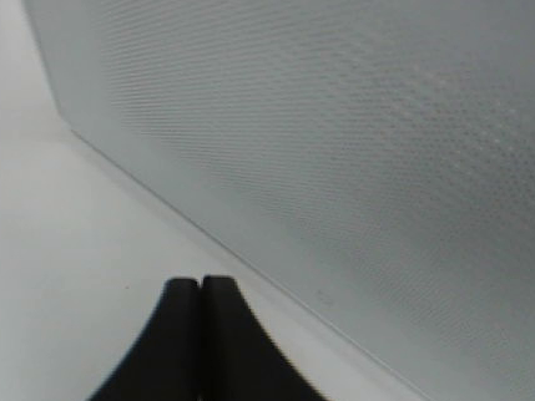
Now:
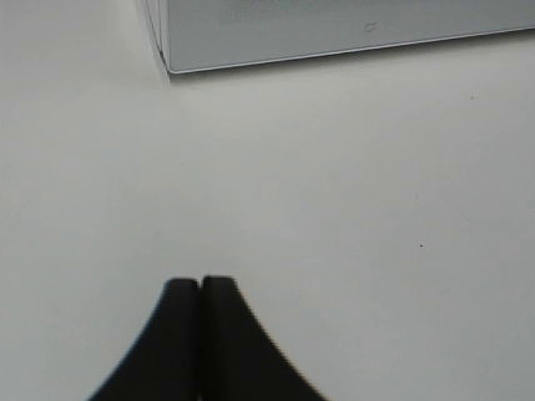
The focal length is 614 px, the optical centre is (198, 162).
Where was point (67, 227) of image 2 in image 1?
out of view
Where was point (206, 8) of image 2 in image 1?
[82, 85]
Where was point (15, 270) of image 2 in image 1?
out of view
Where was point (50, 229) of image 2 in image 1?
out of view
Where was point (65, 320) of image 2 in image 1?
out of view
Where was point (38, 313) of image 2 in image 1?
out of view
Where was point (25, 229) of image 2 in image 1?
out of view
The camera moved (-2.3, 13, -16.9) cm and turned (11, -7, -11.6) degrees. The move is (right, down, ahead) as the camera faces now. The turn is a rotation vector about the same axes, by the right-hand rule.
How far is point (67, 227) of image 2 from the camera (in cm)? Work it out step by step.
Match in image 1: out of view, so can't triangulate
Depth by eye ≈ 42.5 cm
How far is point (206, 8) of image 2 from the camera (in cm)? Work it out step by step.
Match in image 1: (82, 85)
Lens distortion: small
With the camera's turn undone = (82, 85) rotated by (-11, 7, 11.6) degrees = (164, 189)
Parallax in y = 189 − 8 = 181 px
Pixels from centre = 189 − 162 = 27 px
Depth = (focal length × move down − pixels from centre × move ahead) ÷ parallax = (614 × 13 − 27 × (-16.9)) ÷ 181 = (7982 − (-456.3)) ÷ 181 = 8438.3 ÷ 181 = 46.6 cm
